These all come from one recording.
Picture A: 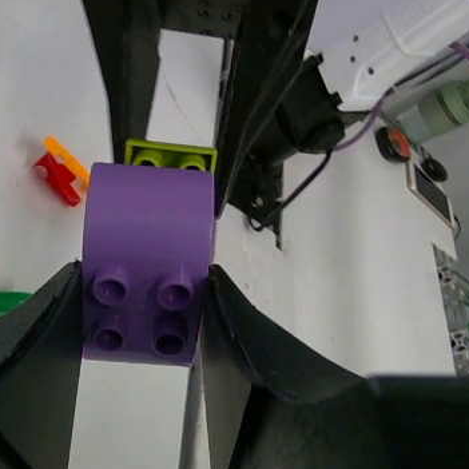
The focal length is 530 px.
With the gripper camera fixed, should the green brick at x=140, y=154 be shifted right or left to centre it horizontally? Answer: Right.
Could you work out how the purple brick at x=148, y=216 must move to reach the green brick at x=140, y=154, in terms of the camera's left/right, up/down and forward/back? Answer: Left: 0.004 meters; up: 0.021 meters; forward: 0.052 meters.
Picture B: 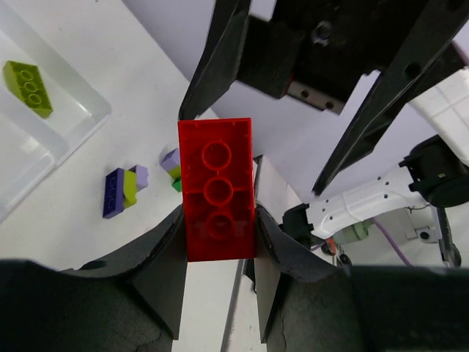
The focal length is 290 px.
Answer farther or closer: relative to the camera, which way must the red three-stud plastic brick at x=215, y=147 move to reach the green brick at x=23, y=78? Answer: Farther.
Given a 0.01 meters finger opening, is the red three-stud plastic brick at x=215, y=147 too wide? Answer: Yes.
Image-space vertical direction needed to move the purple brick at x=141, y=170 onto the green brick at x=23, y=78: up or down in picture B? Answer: Up.
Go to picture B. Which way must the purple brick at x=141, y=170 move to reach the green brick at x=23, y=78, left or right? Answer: Left.
